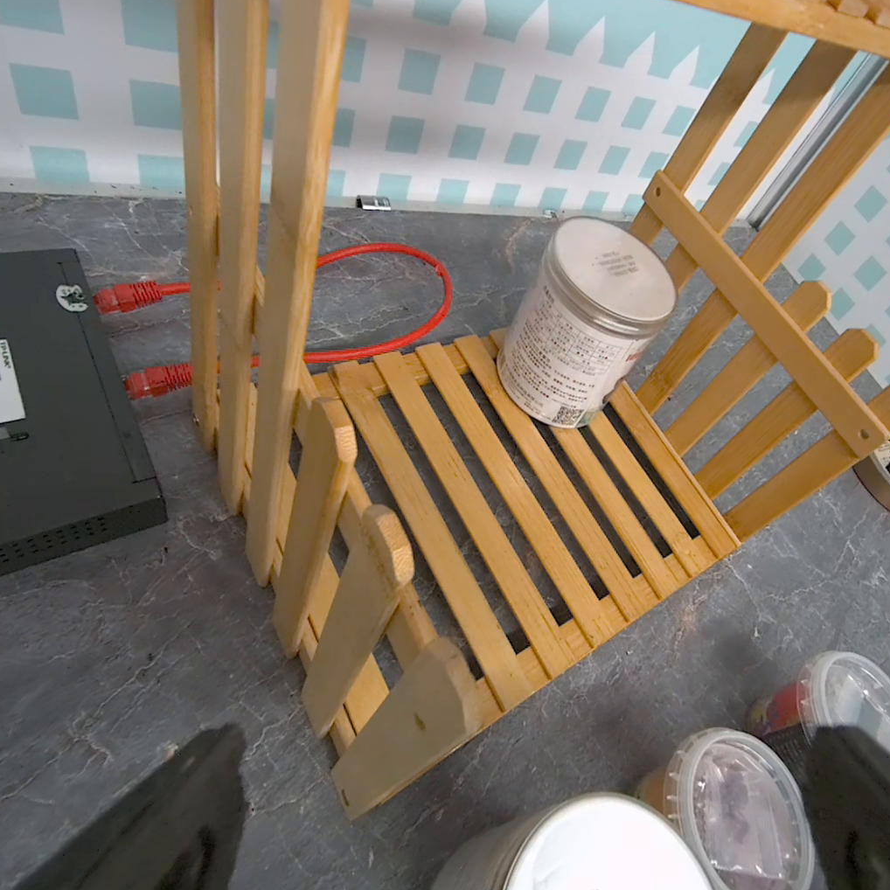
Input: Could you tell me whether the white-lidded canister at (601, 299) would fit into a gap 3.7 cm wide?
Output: No.
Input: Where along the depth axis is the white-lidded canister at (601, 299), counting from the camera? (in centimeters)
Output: The depth is 33.0 cm.
